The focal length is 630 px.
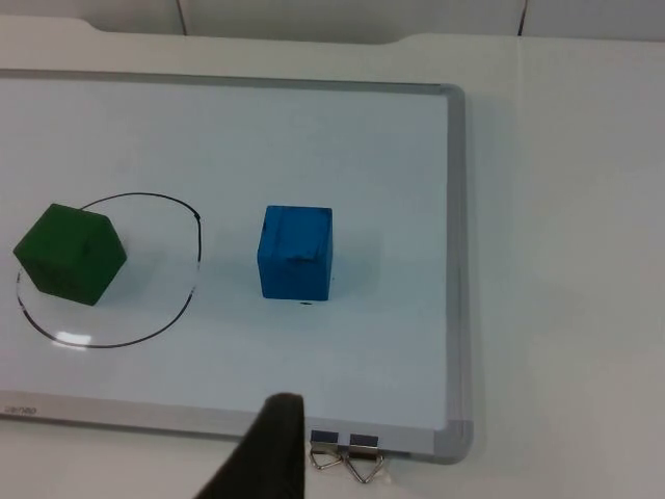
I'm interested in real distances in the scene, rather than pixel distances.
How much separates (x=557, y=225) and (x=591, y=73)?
0.23 meters

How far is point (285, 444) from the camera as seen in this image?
96 mm

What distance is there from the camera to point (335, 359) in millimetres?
445

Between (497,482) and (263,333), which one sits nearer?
(497,482)

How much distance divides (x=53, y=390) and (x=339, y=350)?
7.82 inches

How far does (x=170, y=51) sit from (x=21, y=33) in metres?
0.19

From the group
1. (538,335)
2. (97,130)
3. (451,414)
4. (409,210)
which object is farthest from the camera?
(97,130)

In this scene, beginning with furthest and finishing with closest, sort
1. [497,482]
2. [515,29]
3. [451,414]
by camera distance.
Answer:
[515,29], [451,414], [497,482]

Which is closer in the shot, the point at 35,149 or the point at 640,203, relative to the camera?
the point at 640,203

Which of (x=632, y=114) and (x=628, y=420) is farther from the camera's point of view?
(x=632, y=114)

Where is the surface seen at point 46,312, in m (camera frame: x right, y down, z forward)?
(-0.215, 0.034, 0.482)

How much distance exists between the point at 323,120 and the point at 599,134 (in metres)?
0.26

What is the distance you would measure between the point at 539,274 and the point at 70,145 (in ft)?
1.46

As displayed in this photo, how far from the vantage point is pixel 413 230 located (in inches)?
20.54

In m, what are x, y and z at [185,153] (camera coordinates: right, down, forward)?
(-0.137, -0.107, 0.595)

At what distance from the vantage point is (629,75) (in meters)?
0.66

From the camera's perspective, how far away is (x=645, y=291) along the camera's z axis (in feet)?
1.57

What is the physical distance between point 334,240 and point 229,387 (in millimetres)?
151

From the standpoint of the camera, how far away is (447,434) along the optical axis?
406 millimetres

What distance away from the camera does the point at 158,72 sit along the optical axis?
2.264 feet

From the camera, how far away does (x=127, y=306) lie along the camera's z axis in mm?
483

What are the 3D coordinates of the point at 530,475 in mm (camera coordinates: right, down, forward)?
(122, 128, 392)

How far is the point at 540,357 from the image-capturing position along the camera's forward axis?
445 mm
